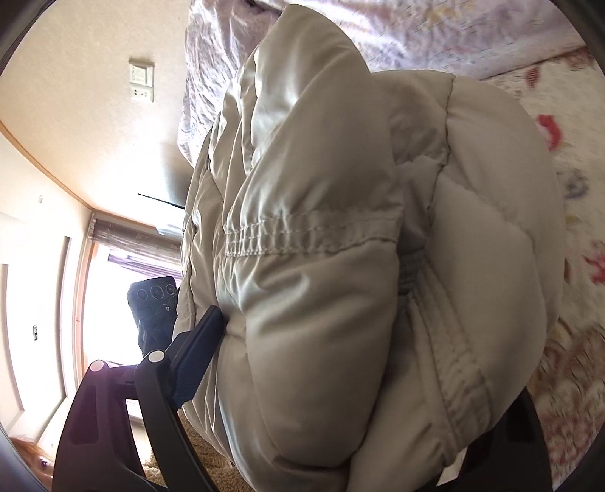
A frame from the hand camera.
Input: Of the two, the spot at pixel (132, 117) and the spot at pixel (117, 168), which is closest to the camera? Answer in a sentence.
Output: Looking at the spot at pixel (132, 117) and the spot at pixel (117, 168), what sits nearer the lens is the spot at pixel (132, 117).
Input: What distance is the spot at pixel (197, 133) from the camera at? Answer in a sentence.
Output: The spot at pixel (197, 133) appears at a camera distance of 50.0 cm.
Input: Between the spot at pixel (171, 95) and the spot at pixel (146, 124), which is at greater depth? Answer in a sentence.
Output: Given the spot at pixel (171, 95) and the spot at pixel (146, 124), the farther one from the lens is the spot at pixel (146, 124).
